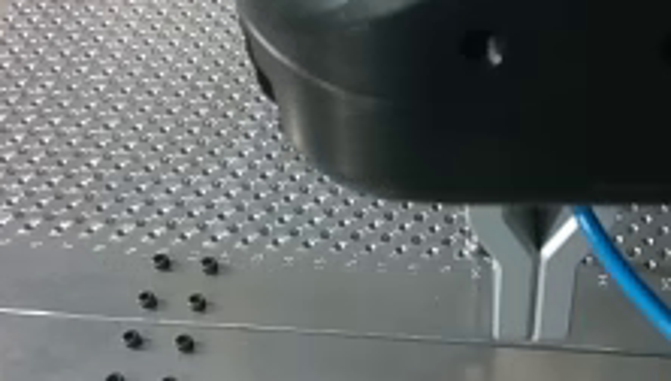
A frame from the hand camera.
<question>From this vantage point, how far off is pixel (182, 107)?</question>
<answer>70.5 cm</answer>
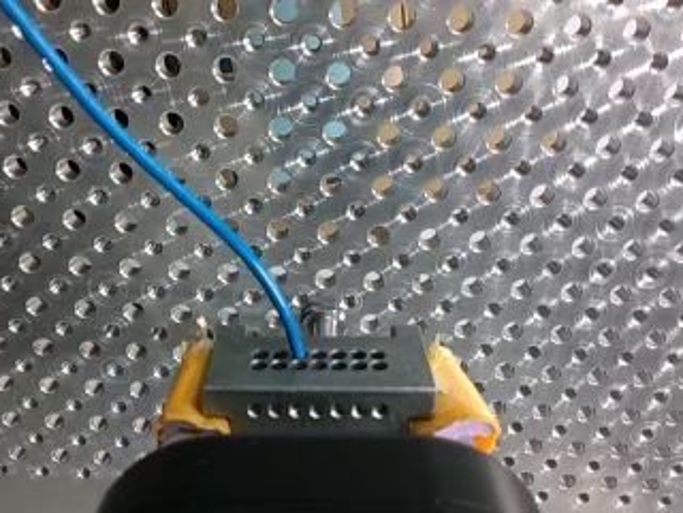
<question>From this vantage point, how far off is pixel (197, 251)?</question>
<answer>25.9 cm</answer>
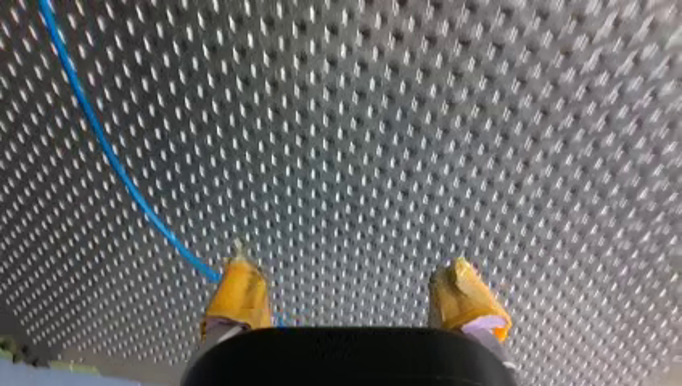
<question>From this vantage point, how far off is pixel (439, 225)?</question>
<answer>39.5 cm</answer>
